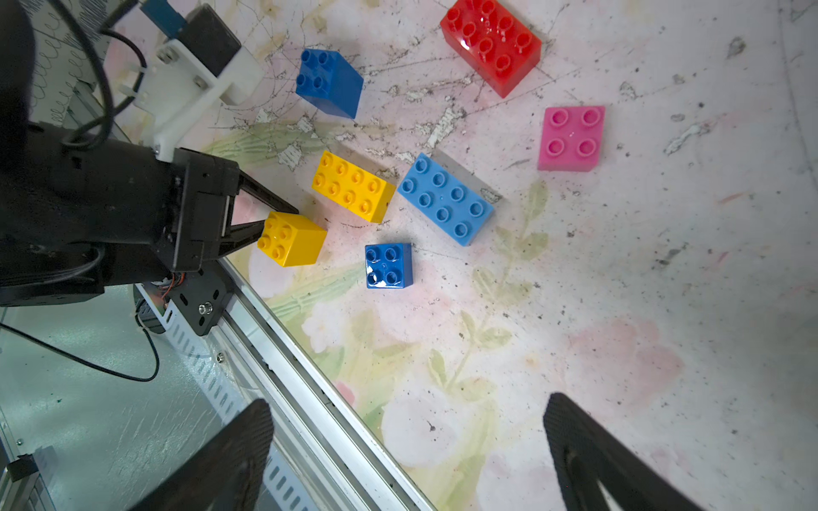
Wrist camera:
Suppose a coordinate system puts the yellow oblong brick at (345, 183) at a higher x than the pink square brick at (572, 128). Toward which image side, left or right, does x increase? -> Left
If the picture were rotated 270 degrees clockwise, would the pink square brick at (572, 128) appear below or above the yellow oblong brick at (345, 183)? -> Above
